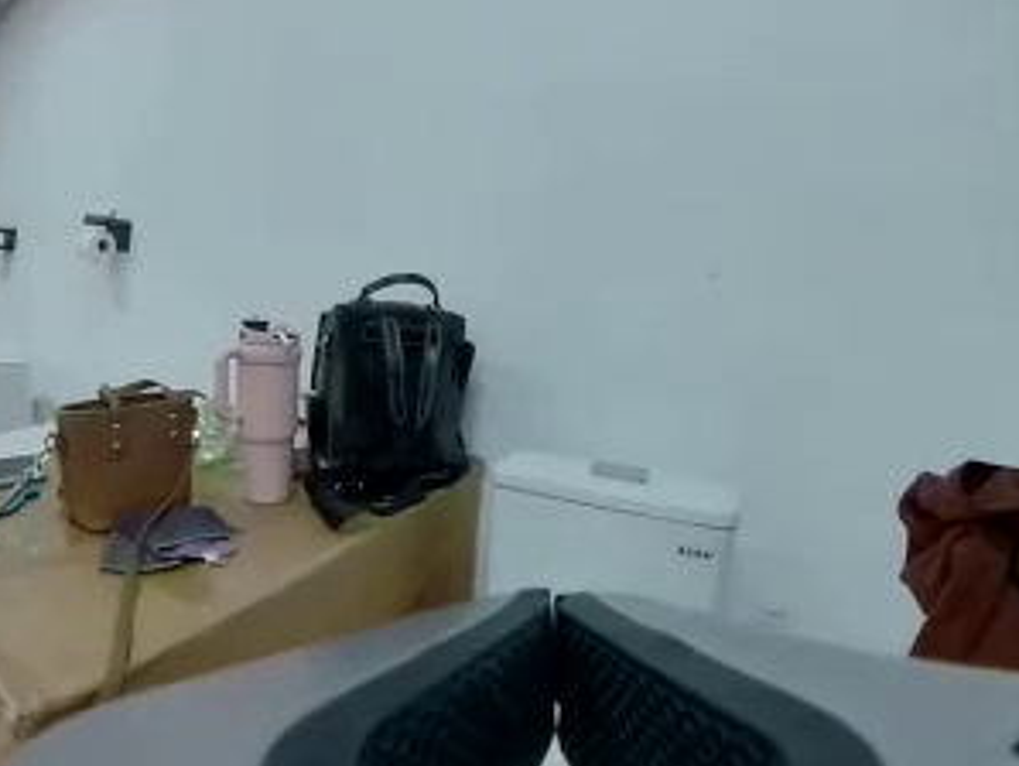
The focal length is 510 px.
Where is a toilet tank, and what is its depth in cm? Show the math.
Position in the image: (562, 521)
Endpoints: (482, 518), (730, 541)
Size in the image = sqrt((730 - 482)^2 + (541 - 518)^2) = 249 px
Actual size: about 36.3 cm
Distance from the camera = focal length * actual size / size in the image = 510 * 36.3 / 249 = 74.3 cm
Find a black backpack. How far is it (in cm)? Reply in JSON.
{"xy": [388, 401], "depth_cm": 77.0}
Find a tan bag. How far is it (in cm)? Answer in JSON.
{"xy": [121, 442], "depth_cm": 52.5}
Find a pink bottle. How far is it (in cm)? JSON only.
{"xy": [258, 377], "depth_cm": 65.9}
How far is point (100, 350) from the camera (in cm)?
136.0
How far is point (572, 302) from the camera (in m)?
0.927
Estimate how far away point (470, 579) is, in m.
0.990
